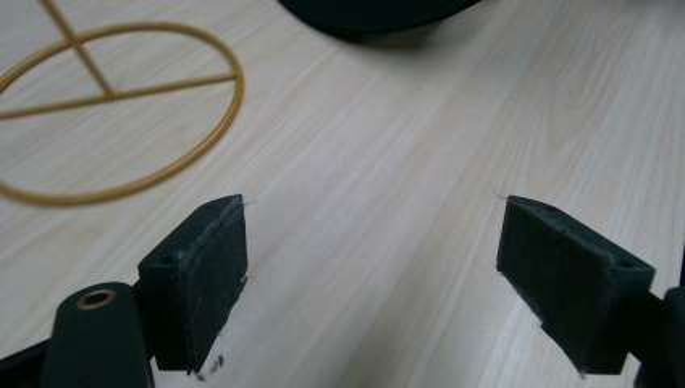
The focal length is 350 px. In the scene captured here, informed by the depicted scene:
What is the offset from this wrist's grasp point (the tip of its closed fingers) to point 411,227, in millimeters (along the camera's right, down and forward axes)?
(24, 9, 60)

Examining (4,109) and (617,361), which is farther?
(4,109)

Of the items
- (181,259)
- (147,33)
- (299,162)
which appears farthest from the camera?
(147,33)

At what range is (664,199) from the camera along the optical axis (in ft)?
0.598

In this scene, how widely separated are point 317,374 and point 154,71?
216 mm

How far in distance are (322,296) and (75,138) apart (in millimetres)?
173

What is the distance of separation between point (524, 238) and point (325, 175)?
118mm

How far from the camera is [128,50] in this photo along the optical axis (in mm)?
247

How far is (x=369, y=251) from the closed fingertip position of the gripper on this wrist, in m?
0.056

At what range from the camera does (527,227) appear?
8.6cm

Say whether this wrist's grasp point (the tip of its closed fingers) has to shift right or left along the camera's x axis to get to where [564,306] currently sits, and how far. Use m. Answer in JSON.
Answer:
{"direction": "right", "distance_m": 0.038}

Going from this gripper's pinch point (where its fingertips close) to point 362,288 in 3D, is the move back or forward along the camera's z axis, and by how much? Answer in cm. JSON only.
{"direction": "forward", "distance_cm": 4.3}

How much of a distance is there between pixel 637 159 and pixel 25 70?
387mm

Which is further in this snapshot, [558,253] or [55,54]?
[55,54]

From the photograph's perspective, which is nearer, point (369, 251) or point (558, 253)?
point (558, 253)

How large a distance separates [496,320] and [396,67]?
170 mm

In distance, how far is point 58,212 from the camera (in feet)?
0.577

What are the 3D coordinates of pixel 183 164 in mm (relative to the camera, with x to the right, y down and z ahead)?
(-86, -16, 189)

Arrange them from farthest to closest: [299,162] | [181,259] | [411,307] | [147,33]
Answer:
[147,33] > [299,162] > [411,307] > [181,259]

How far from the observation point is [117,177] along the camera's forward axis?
18.8 centimetres

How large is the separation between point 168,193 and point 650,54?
33.3 centimetres

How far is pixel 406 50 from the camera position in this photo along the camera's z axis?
0.820 ft

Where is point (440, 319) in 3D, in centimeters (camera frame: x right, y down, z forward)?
(4.2, 5.3, 14.9)

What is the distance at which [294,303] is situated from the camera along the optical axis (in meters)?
0.153

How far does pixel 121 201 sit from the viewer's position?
0.590 ft

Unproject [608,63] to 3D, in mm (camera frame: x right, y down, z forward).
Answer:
(186, -92, 244)

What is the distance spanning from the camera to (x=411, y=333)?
0.146 metres
